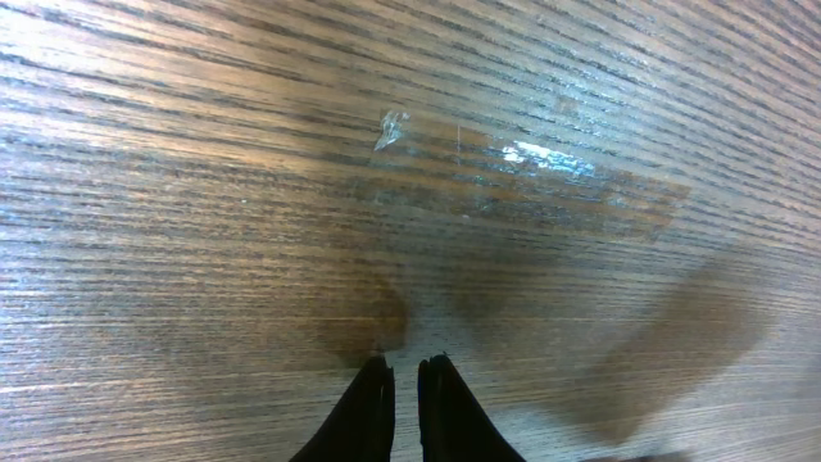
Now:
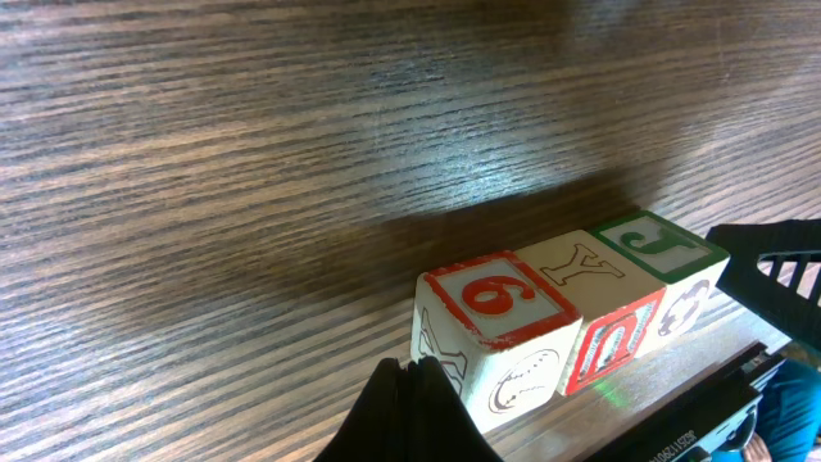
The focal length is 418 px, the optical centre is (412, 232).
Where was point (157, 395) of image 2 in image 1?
out of view
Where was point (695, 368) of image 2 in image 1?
out of view
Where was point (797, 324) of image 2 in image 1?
moved
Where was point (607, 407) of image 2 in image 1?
out of view
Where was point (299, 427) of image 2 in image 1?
out of view
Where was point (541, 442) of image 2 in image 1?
out of view
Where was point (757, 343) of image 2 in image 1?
out of view
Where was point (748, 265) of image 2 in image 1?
out of view
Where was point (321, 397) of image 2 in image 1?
out of view
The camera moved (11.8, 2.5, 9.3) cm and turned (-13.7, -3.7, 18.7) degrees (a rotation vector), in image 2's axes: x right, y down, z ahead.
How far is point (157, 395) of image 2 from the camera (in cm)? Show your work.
Same point in image 1: out of view, so can't triangulate
Estimated depth ≈ 8.6 cm
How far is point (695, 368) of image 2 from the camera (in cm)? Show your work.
Same point in image 1: out of view, so can't triangulate
Estimated depth ≈ 29.0 cm
